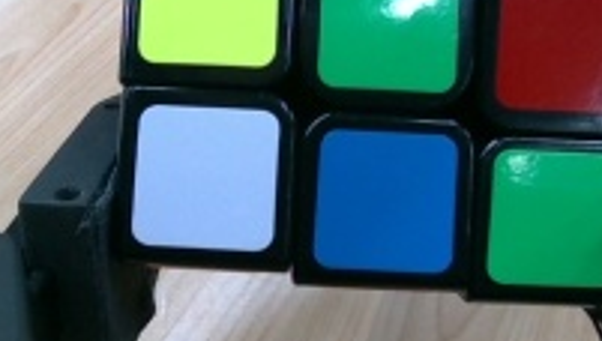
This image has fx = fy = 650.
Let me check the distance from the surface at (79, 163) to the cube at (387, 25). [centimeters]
4.2
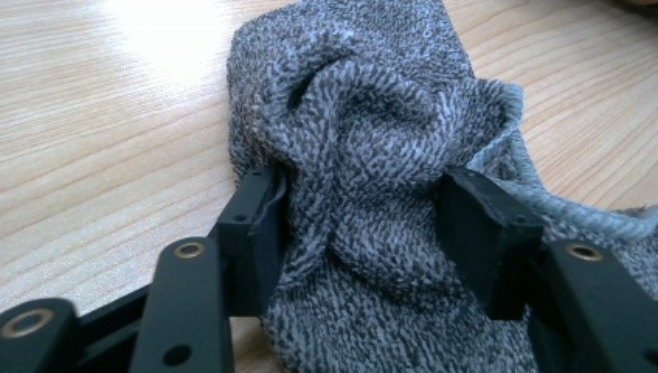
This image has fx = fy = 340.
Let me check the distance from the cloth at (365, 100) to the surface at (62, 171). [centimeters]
9.8
